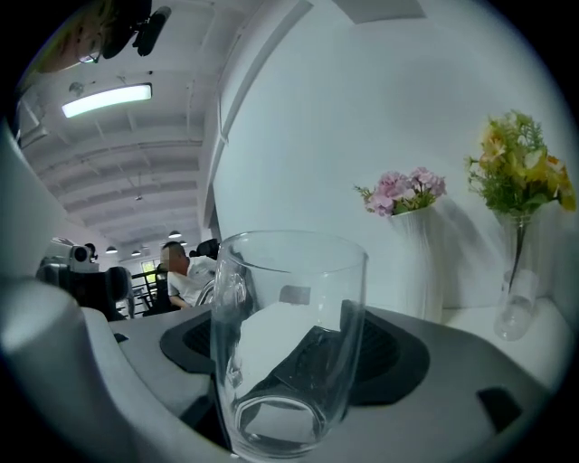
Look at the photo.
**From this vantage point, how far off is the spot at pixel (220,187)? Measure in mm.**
1506

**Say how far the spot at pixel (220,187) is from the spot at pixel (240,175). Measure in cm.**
75.4

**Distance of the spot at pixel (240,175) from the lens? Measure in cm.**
93.5

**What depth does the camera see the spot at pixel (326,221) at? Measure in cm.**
41.8

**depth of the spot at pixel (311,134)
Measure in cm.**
39.6

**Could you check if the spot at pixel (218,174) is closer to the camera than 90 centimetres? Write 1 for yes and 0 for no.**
0

